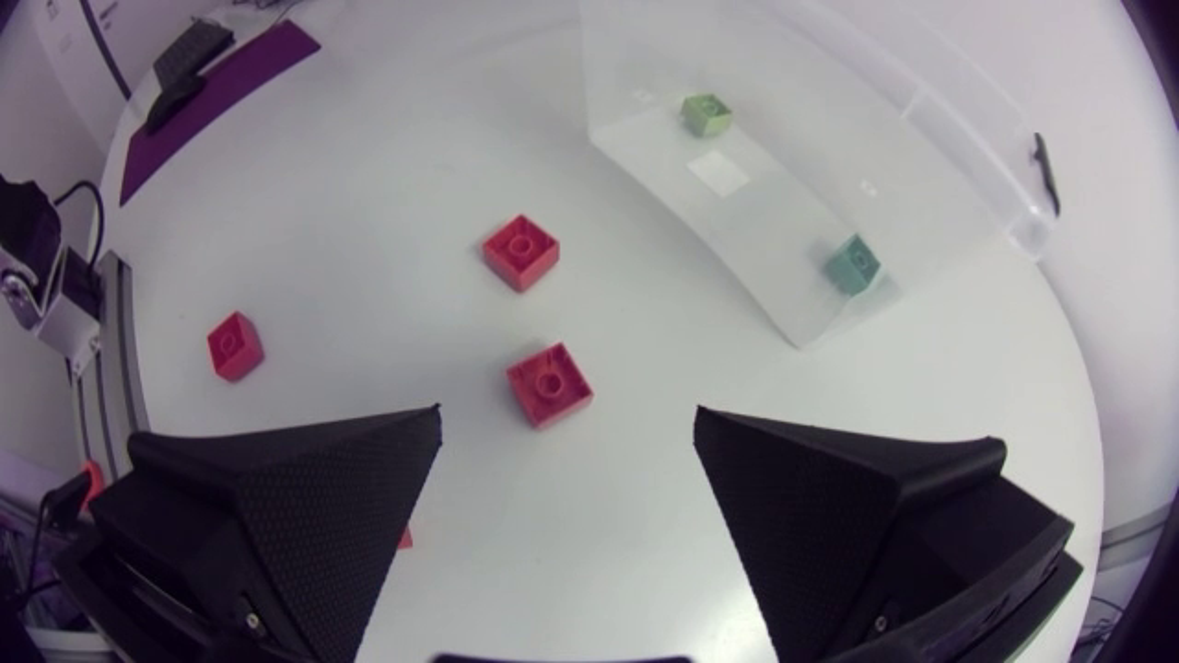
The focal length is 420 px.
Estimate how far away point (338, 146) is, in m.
0.30
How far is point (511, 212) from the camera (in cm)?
27.2
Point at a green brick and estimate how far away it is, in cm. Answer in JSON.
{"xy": [706, 113], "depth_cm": 30.5}
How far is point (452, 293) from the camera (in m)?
0.24
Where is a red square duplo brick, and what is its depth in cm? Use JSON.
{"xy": [549, 387], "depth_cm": 20.6}
